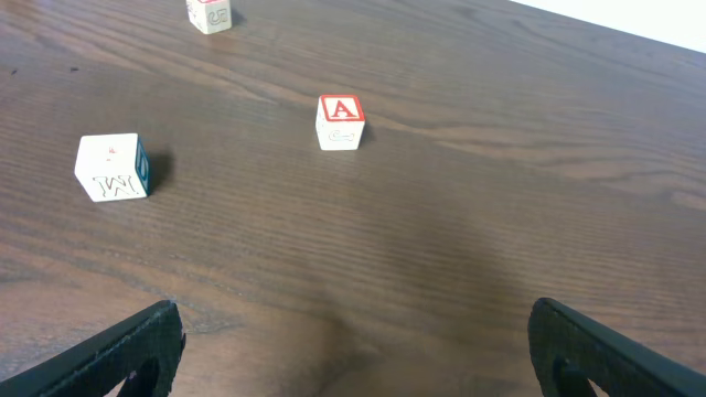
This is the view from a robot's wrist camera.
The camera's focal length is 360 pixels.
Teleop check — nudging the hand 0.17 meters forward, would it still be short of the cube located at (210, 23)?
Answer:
Yes.
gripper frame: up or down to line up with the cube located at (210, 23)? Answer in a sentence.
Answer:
It's up.
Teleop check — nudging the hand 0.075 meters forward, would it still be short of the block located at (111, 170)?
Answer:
Yes.
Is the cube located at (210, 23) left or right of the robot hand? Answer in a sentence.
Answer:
I'm going with left.
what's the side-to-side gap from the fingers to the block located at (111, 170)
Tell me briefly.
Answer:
Just about 0.136 meters to the left.
